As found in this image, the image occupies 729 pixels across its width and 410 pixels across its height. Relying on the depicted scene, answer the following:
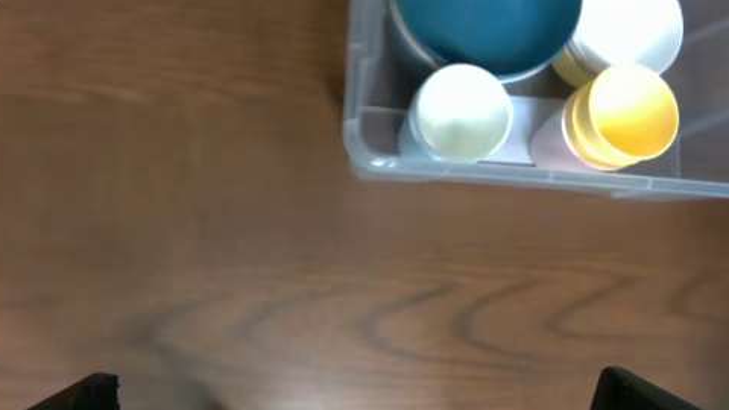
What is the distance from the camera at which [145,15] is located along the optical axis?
47.1cm

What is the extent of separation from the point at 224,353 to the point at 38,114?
0.28 metres

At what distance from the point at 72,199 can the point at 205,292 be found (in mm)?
148

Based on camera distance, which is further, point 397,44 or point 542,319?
point 542,319

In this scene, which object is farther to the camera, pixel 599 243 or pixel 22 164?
pixel 599 243

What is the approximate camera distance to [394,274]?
47.7cm

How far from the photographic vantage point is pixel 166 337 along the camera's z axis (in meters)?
0.44

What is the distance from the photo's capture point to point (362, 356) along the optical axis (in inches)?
18.17

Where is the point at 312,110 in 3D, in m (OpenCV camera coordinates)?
(-0.052, -0.092, 0.485)

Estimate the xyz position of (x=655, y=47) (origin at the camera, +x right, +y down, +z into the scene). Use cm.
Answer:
(28.1, -15.2, 49.0)

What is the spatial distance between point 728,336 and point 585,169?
10.73 inches

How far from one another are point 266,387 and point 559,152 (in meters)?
0.34

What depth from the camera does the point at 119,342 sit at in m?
0.43

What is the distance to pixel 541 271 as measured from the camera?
500 mm

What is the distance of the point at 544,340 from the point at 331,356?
0.696 ft

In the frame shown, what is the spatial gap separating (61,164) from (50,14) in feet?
0.48

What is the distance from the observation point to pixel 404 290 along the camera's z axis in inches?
18.76

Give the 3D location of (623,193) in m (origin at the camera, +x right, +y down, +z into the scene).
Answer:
(0.266, -0.011, 0.516)

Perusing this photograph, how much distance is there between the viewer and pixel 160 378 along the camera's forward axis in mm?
431

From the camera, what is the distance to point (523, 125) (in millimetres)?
513

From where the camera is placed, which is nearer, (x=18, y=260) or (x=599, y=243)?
(x=18, y=260)
